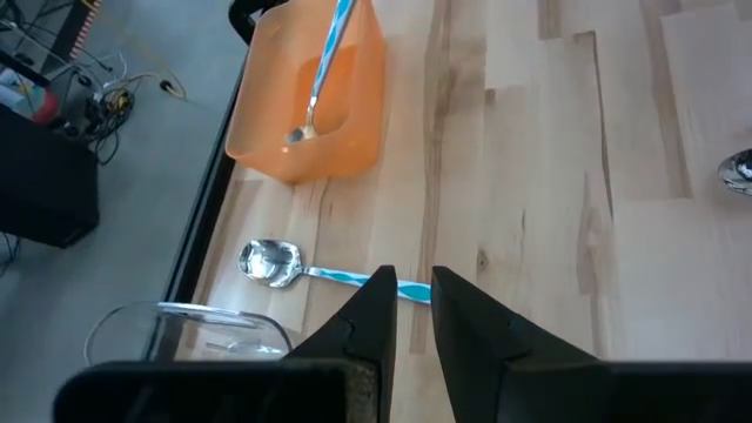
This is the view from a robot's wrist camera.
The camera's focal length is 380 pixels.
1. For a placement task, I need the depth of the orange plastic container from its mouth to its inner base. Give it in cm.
6.2
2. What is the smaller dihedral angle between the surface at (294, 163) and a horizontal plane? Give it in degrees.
86
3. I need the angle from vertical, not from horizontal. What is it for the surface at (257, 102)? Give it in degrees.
4
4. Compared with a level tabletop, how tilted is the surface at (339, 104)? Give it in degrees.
2
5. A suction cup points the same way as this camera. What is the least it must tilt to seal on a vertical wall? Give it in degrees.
55
